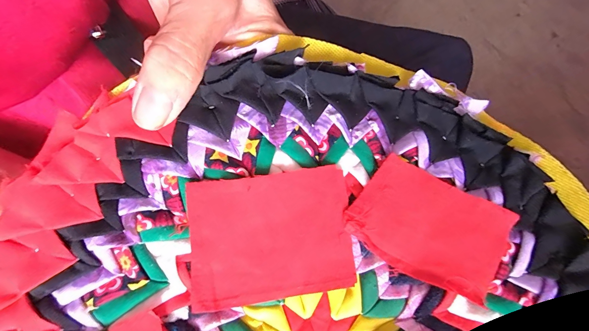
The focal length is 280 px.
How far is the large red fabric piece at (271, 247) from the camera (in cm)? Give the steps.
Edge pixels: (189, 255), (349, 235)
Physical span ≈ 7.3 cm
Span in the image = sqrt((349 - 189)^2 + (255 - 235)^2) = 161 px
Depth = focal length * physical span / span in the image = 280 * 7.3 / 161 = 12.7 cm
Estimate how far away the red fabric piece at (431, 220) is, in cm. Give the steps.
Edge pixels: (357, 196), (500, 265)
Physical span ≈ 7.4 cm
Span in the image = sqrt((500 - 357)^2 + (265 - 196)^2) = 159 px
Depth = focal length * physical span / span in the image = 280 * 7.4 / 159 = 13.0 cm
